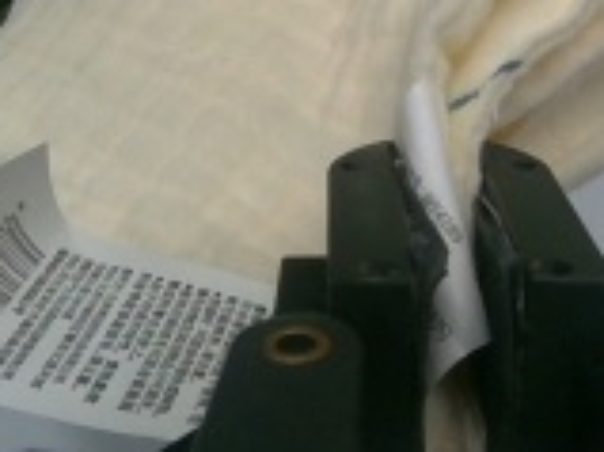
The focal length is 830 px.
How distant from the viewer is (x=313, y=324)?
0.075 meters

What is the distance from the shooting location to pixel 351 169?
0.341 feet

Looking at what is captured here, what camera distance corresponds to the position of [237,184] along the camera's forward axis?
159 millimetres

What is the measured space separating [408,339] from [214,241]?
82mm

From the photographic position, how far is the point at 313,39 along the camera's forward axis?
0.523ft

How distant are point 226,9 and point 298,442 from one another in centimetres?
12.6

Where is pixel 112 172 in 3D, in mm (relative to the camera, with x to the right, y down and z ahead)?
(-37, -11, 167)

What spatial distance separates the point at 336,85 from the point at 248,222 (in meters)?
0.030

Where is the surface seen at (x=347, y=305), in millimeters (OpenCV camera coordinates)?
(4, 7, 79)

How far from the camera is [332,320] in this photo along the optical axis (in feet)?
0.247

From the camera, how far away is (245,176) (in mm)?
159

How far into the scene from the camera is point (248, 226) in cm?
15.5

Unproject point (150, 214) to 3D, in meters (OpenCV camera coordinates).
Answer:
(-0.029, -0.002, 0.163)

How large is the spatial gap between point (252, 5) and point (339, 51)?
0.084ft

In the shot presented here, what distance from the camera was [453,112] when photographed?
0.349 ft

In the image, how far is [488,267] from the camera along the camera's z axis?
86mm

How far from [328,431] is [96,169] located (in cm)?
11.7
